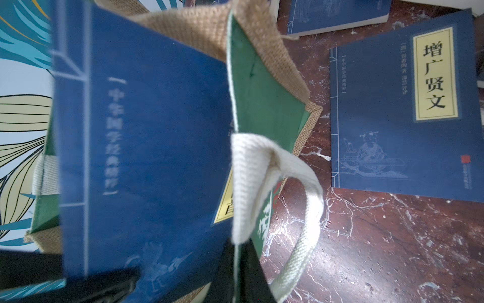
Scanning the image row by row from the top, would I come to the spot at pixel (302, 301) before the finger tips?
No.

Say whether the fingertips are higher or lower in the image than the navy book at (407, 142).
Lower.

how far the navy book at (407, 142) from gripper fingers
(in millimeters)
Approximately 228 millimeters.

